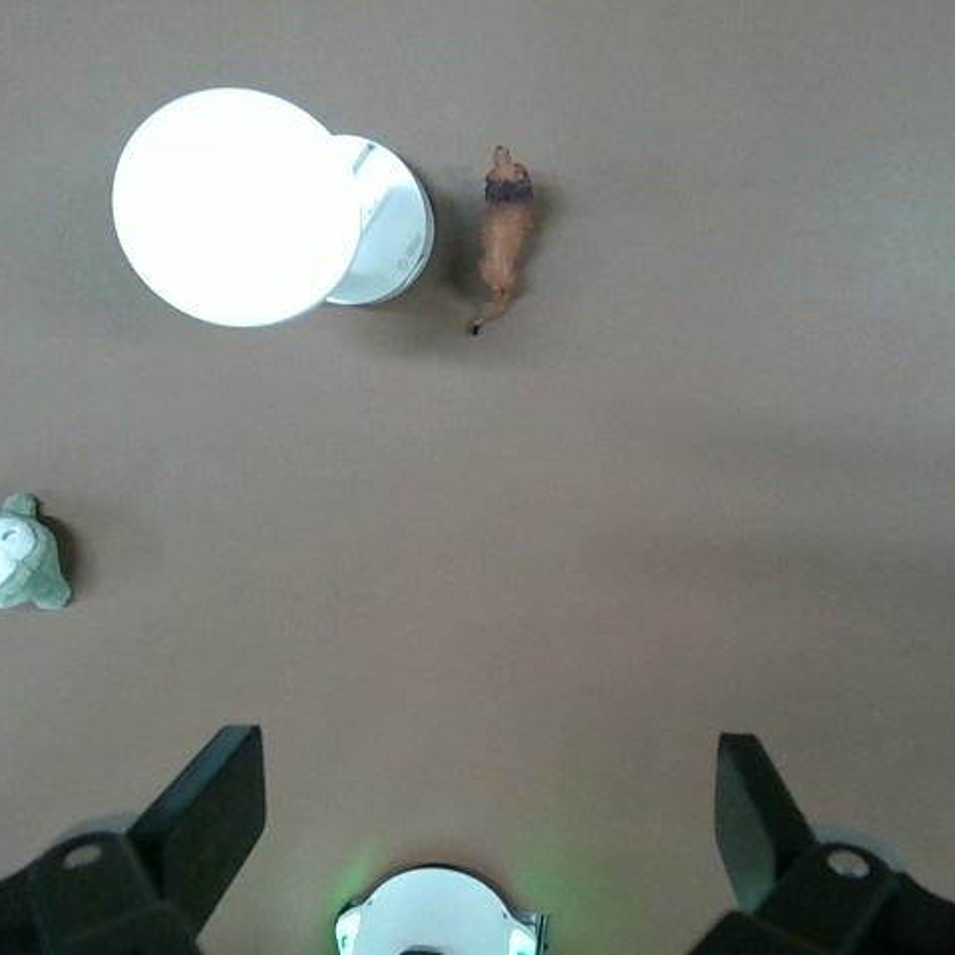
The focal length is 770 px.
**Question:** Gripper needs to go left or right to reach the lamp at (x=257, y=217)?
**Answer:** left

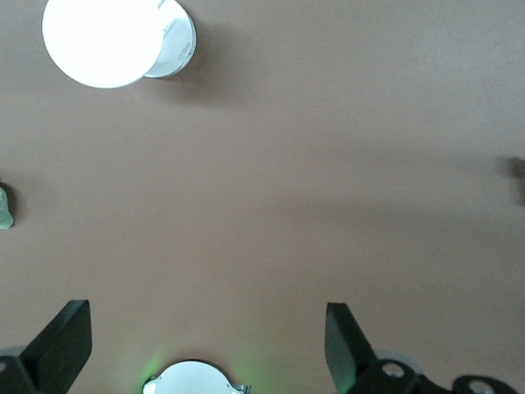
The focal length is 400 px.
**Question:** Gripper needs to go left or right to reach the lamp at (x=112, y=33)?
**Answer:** left

